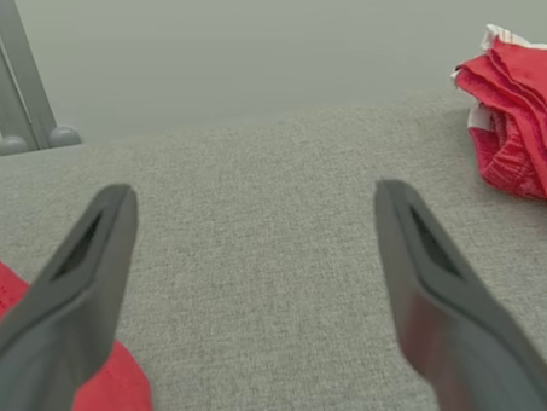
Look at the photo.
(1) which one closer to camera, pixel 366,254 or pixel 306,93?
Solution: pixel 366,254
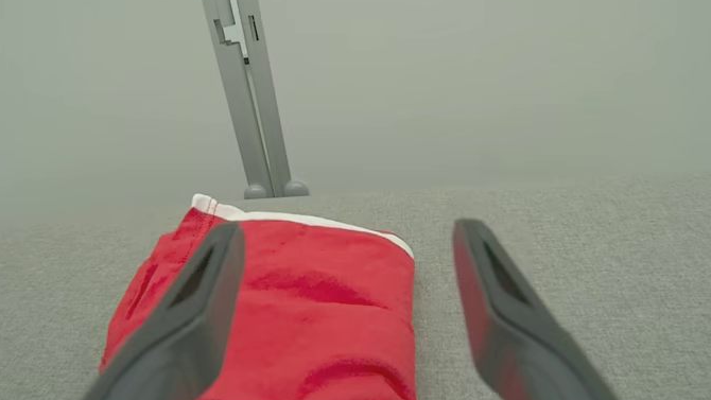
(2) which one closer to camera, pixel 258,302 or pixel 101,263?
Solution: pixel 258,302
